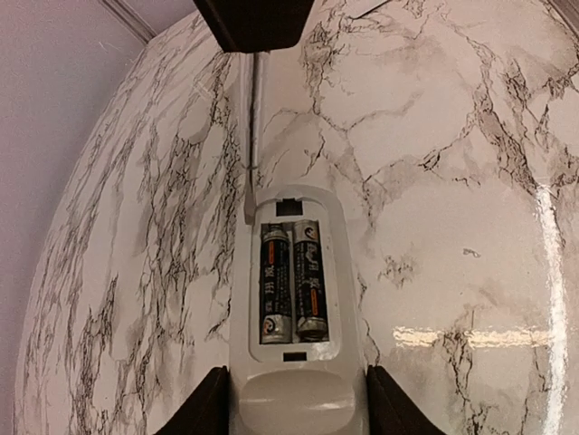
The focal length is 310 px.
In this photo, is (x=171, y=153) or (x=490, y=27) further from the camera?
(x=171, y=153)

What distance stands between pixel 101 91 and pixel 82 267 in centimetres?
45.7

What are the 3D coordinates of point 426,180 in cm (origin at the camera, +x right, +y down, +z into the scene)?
(6.6, -2.2, 14.4)

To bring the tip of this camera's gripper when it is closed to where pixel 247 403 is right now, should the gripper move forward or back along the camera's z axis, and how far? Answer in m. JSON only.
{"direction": "back", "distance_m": 0.017}

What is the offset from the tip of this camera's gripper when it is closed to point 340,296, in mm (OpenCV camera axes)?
(14, -29, 4)

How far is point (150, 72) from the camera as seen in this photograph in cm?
44.6

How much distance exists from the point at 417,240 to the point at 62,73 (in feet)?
2.289

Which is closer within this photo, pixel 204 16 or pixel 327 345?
pixel 204 16

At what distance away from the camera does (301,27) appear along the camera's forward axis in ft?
0.194

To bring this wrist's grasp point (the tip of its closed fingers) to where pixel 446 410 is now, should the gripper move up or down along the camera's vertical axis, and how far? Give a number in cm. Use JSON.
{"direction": "down", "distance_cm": 2.3}

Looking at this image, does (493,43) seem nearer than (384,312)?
No

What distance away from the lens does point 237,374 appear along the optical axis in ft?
0.271

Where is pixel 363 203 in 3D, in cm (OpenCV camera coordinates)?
(3.5, -1.1, 15.7)

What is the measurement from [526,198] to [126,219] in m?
0.316

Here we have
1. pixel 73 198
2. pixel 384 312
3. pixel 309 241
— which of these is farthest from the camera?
pixel 73 198

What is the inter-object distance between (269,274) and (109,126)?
1.620 feet

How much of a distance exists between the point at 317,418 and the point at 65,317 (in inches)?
13.47

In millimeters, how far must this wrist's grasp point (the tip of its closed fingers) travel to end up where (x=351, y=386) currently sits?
21

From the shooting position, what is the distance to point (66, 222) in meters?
0.374

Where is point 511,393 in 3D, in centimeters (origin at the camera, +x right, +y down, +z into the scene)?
(8.7, 6.8, 8.8)

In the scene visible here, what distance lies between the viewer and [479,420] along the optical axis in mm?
90

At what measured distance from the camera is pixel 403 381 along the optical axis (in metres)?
0.112

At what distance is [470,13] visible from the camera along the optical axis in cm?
17.3

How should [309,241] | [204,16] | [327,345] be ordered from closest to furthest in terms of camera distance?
1. [204,16]
2. [327,345]
3. [309,241]

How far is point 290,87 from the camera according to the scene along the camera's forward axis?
0.747 feet

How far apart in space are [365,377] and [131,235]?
24.4 centimetres

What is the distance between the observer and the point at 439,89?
0.528 ft
